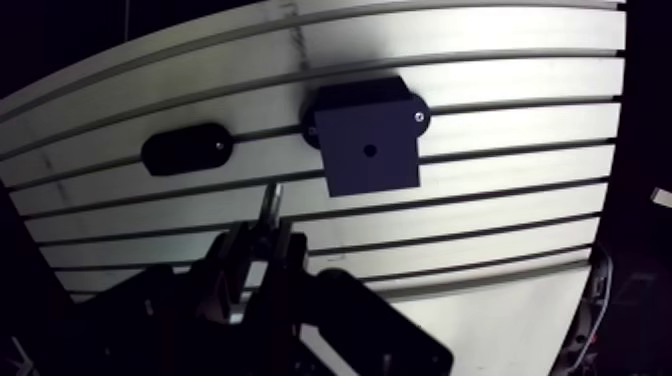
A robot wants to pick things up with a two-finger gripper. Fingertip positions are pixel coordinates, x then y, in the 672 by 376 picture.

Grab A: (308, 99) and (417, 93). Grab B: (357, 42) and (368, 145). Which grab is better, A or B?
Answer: A

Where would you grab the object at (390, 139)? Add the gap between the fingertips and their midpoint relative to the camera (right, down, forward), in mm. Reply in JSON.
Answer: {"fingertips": [[314, 141], [421, 128]], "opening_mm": 90, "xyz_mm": [30, -53, 314]}

